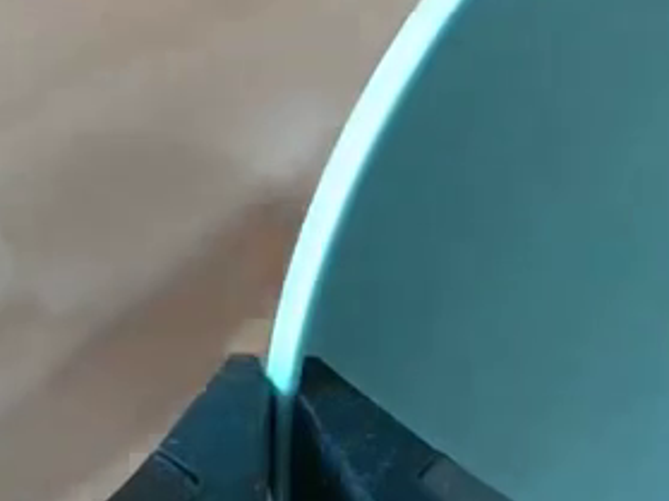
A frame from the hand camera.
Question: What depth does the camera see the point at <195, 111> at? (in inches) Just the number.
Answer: 11

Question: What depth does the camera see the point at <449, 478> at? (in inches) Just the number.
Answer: 3

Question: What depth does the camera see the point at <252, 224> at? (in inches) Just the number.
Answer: 11

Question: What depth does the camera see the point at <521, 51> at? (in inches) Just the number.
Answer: 4

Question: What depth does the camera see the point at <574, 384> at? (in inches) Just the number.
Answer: 6

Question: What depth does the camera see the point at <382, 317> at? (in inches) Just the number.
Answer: 5

